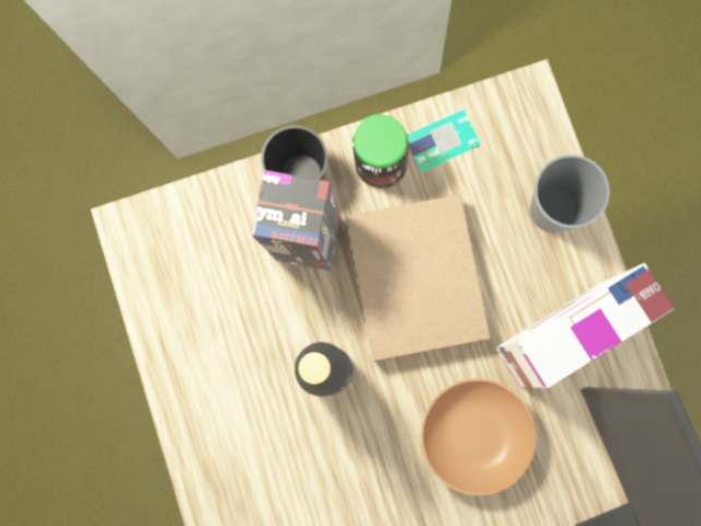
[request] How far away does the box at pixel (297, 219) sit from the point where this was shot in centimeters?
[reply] ~92.6 cm
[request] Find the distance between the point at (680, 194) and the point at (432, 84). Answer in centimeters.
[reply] ~62.6 cm
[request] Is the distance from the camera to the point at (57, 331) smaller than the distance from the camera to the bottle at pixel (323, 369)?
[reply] no
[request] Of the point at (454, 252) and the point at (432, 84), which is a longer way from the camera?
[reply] the point at (432, 84)
